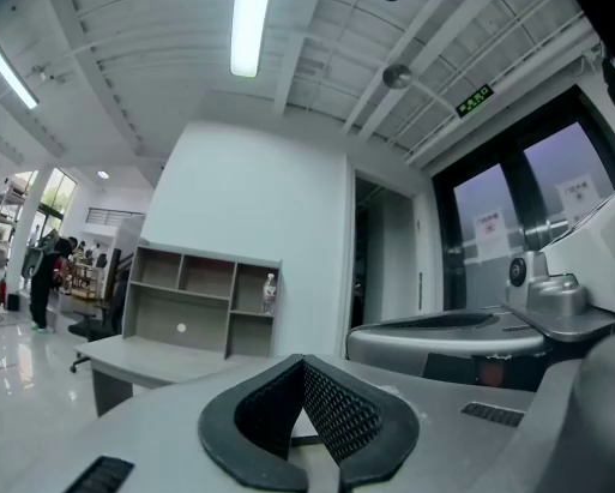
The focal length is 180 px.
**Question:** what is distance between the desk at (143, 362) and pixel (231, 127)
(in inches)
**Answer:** 66.3 inches

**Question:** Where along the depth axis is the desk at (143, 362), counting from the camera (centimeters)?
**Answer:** 50.8 centimeters

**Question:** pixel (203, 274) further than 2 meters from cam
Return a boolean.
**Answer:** false

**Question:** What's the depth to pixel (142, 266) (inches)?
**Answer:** 33.5 inches

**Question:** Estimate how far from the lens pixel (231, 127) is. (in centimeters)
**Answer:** 131.5 centimeters

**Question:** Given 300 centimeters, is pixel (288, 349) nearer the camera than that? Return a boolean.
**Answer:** true

